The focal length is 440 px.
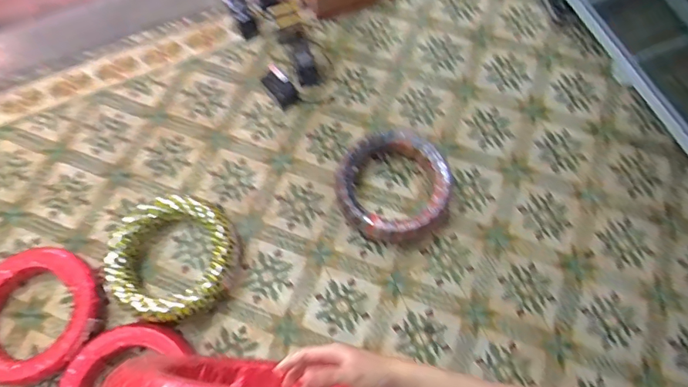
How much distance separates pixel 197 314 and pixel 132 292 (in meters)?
0.215

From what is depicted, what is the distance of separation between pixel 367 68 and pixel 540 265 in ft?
3.378

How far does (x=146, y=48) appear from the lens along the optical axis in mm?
1918

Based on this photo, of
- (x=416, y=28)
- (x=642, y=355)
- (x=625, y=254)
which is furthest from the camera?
(x=416, y=28)

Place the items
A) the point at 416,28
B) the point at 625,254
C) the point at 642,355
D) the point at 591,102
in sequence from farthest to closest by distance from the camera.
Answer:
the point at 416,28
the point at 591,102
the point at 625,254
the point at 642,355

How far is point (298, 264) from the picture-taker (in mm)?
1537

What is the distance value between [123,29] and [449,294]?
5.969ft

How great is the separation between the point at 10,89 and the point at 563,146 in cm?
220.3

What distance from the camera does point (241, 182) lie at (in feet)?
5.477

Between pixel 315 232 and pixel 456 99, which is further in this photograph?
pixel 456 99

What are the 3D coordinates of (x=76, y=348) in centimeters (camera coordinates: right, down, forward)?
(-84.9, 49.1, 139.9)

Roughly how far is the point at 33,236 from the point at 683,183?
2.307 metres

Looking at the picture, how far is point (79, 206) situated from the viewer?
1.631 metres

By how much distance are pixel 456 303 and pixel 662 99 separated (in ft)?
3.400

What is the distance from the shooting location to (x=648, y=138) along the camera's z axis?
63.75 inches

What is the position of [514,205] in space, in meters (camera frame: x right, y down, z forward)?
(0.608, 0.043, 1.575)

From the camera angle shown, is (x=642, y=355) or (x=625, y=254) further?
(x=625, y=254)

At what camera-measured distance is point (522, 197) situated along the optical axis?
157.9 cm

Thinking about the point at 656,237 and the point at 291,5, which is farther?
the point at 291,5

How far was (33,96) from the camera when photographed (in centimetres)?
181.3

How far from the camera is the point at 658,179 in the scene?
155.0cm

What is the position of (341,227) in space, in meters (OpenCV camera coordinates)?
(-0.010, 0.123, 1.584)

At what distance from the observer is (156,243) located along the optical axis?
1.555 metres
